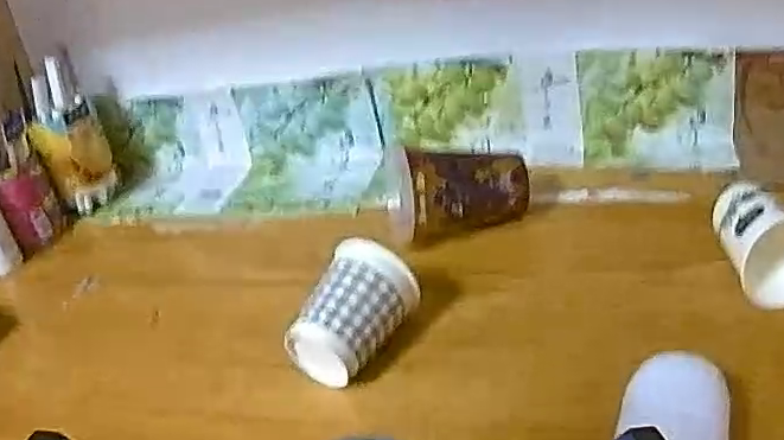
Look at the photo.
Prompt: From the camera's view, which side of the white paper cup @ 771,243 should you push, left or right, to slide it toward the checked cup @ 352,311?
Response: Right

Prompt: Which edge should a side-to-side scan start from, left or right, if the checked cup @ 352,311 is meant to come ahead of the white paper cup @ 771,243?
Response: Left

